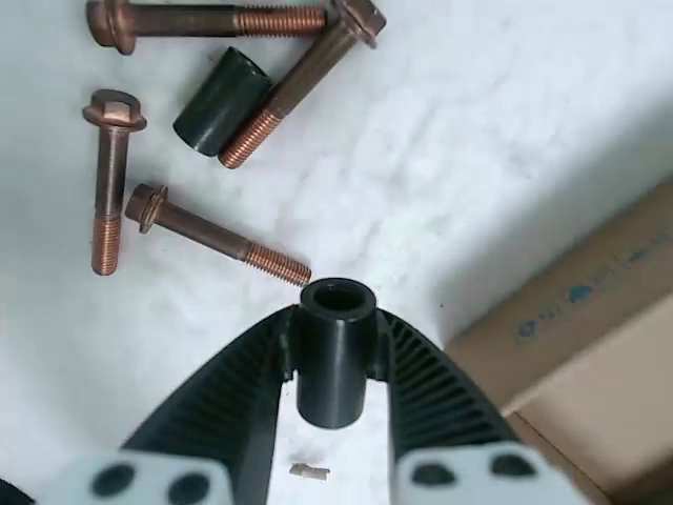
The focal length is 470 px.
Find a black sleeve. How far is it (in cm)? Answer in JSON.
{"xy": [337, 363], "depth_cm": 12.2}
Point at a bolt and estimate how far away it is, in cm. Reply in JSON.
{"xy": [305, 79], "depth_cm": 15.2}
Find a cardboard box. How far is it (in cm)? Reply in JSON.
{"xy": [587, 344], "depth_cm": 15.5}
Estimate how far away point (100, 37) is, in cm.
14.8
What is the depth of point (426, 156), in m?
0.17
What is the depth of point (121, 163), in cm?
17.0
